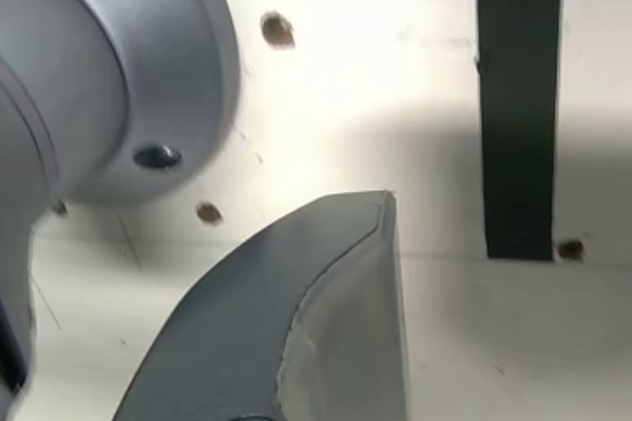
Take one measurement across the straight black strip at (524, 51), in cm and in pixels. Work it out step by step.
Physical size ≈ 2.0 cm
Edges: (477, 51), (557, 51)
Size in pixels = 557 − 477 = 80 px
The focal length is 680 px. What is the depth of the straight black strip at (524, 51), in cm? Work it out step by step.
Depth = focal length × physical size / size in pixels = 680 × 2.0 / 80 = 17.0 cm
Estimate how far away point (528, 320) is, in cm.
22.4
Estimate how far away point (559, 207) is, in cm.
19.4
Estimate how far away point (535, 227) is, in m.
0.20
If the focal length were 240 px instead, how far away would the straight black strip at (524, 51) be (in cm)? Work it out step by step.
Depth = focal length × physical size / size in pixels = 240 × 2.0 / 80 = 6.0 cm
